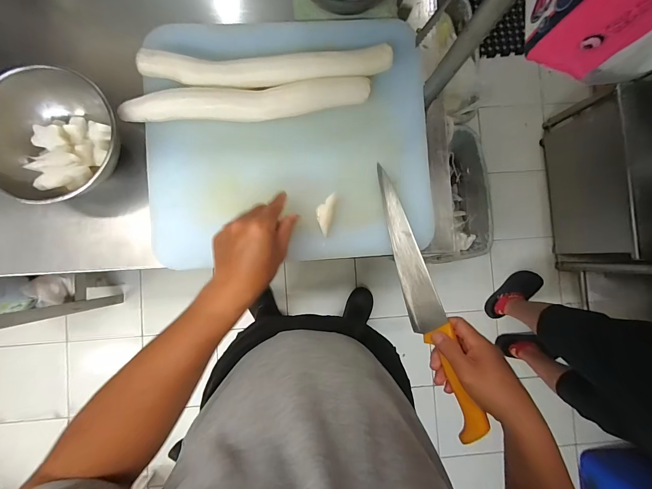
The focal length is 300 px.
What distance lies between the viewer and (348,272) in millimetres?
1321

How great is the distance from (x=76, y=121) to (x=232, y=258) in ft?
1.074

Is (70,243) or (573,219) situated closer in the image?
(70,243)

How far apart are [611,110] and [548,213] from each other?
1.581ft

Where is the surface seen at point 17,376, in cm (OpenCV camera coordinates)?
(-131.6, 56.3, 126.1)

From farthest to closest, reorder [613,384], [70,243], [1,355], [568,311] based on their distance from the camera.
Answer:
1. [1,355]
2. [568,311]
3. [613,384]
4. [70,243]

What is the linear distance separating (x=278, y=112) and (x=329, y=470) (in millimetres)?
388

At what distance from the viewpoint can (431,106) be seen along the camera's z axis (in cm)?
46.2

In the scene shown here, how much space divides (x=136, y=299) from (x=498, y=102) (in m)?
1.877

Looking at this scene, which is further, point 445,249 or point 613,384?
point 613,384

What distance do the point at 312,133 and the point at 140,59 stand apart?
0.234 metres

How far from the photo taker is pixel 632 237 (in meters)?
0.967

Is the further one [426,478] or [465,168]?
[465,168]

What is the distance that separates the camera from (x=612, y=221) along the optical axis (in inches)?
41.23

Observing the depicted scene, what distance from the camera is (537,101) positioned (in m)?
1.339

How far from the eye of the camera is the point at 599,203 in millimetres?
1097

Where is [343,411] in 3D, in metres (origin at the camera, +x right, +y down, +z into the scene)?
(0.016, 0.153, 0.271)

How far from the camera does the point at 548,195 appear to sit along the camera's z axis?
4.456ft

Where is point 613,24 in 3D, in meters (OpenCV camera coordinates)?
(0.208, -0.160, 0.214)

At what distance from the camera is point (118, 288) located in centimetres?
128.0

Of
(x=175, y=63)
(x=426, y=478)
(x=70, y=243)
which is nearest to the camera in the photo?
(x=426, y=478)

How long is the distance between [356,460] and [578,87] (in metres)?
1.716

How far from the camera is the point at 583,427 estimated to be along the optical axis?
128.2 cm
